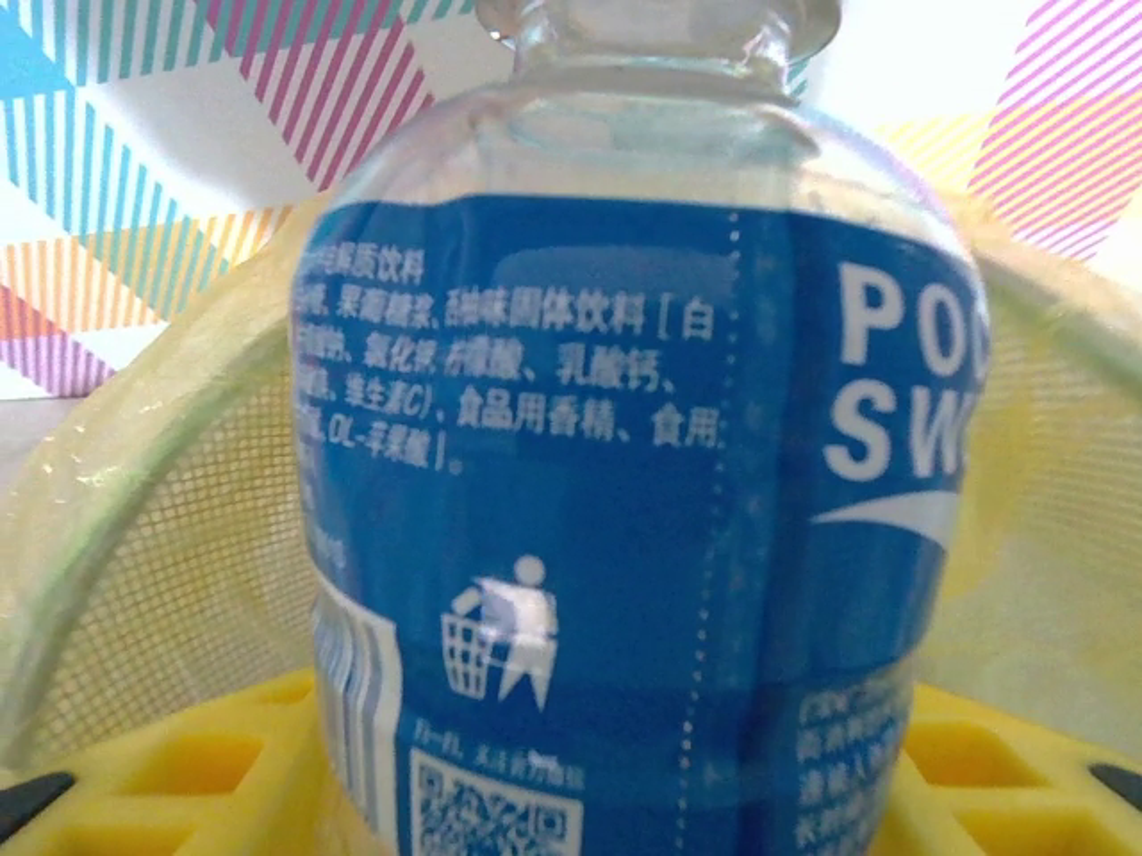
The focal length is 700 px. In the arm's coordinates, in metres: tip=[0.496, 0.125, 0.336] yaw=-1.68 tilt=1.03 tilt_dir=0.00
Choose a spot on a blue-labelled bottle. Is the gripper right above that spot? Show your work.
Blue-labelled bottle: at (607, 502)
Where the gripper would land: (574, 694)
Gap right in the image ≈ 0.011 m
Gap up in the image ≈ 0.006 m
Image right, in the arm's axes = (cos(yaw), sin(yaw)) = (cos(-1.68), sin(-1.68)) = (-0.109, -0.994)
Image up, in the arm's axes = (-sin(yaw), cos(yaw)) = (0.994, -0.109)
Move = gap right × image right + gap up × image up = 0.011 × (-0.109, -0.994) + 0.006 × (0.994, -0.109) = (0.005, -0.012) m
Target = tip + move = (0.496, 0.125) + (0.005, -0.012) = (0.501, 0.113) m
Distance to move = √(0.005² + (-0.012)²) = 0.013 m
Lined up (within 0.02 m)? 0.013 < 0.02, so yes
